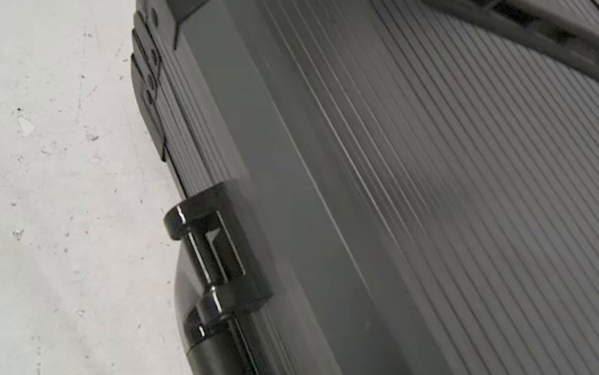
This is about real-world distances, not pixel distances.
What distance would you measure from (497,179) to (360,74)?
0.052 meters

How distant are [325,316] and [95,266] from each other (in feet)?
0.384

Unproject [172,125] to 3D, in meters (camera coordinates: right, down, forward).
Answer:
(-0.048, -0.022, 0.175)

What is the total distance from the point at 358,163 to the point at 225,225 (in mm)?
45

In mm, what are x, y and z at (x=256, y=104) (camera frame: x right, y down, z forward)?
(-12, -21, 124)

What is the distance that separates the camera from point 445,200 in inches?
4.96

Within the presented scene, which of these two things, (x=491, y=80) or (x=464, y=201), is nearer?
(x=464, y=201)

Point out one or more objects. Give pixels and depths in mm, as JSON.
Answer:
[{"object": "black handle", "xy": [222, 362], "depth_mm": 152}]

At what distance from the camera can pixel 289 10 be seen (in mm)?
139

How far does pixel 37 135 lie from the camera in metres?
0.202

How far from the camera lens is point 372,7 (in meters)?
0.155

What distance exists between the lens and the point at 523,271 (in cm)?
12.4

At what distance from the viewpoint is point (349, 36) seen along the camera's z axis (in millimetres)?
143

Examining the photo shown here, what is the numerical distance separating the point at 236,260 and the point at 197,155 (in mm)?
41

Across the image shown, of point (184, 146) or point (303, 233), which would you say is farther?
point (184, 146)

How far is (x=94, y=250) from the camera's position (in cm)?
18.9

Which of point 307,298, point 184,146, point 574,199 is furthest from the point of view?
point 184,146

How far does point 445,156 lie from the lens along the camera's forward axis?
134mm
